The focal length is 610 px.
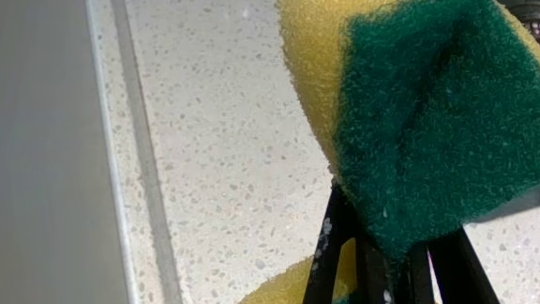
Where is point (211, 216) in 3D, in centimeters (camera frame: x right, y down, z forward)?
(-2.9, 3.3, 31.0)

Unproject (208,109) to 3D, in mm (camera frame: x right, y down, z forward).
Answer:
(-33, -23, 350)

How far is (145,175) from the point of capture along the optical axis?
311 millimetres

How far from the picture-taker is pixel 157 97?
0.355 meters

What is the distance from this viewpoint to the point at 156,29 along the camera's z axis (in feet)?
1.271

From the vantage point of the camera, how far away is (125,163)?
1.026ft

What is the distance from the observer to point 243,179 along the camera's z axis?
32.3cm

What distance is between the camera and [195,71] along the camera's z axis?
0.367m

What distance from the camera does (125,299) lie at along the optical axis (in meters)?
0.272

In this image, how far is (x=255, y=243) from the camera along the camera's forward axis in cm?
30.2
